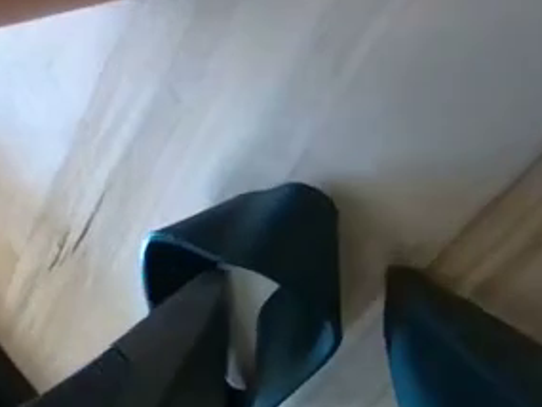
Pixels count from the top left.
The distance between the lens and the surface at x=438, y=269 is 10.1cm.
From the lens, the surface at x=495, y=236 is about 9.5cm away.
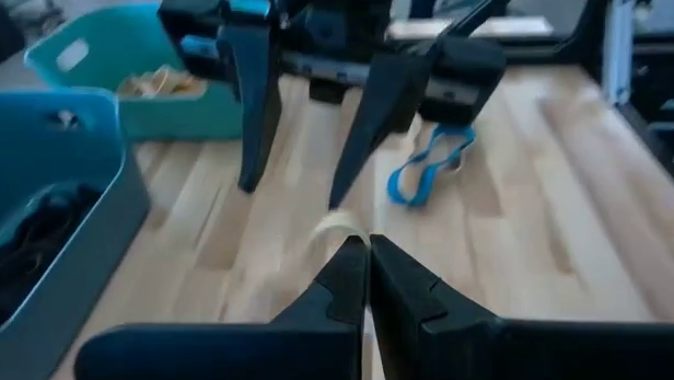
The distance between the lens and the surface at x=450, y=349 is 4.9cm.
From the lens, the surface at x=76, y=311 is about 29.0cm away.
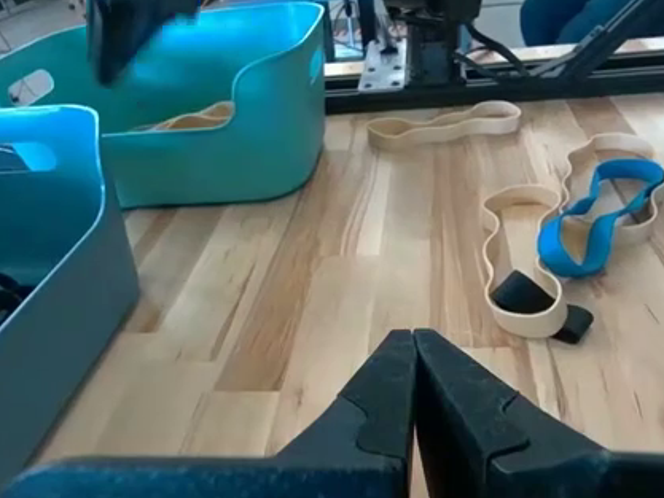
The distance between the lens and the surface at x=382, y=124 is 50.9cm.
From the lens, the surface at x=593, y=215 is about 34.0cm away.
